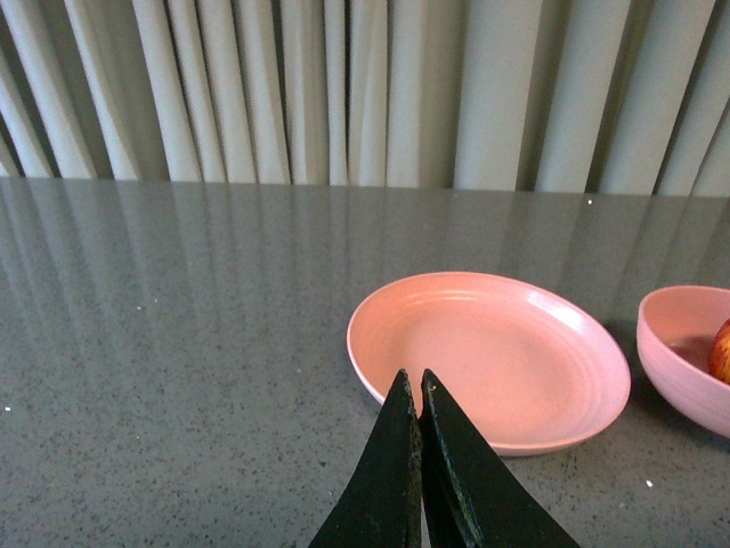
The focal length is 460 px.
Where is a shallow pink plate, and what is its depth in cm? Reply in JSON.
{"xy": [536, 371], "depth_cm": 33.0}
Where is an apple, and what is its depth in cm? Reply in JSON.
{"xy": [719, 360], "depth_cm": 29.7}
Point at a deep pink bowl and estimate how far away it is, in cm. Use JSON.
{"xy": [680, 316], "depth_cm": 34.3}
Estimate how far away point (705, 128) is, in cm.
63.6
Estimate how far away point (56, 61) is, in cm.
62.7
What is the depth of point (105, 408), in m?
0.295
